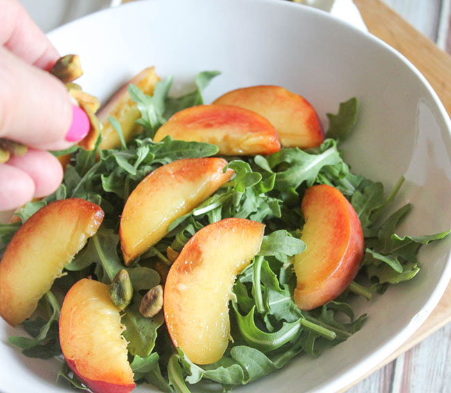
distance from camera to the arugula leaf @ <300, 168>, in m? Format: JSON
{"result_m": 0.395}
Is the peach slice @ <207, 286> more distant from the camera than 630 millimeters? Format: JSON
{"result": false}
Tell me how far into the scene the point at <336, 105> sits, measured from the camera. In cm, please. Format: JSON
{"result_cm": 44.7}
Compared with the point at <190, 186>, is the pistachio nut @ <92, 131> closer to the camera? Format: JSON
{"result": true}
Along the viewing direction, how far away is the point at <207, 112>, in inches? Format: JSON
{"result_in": 16.5}
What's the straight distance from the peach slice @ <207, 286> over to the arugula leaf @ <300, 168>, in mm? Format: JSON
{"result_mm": 85}
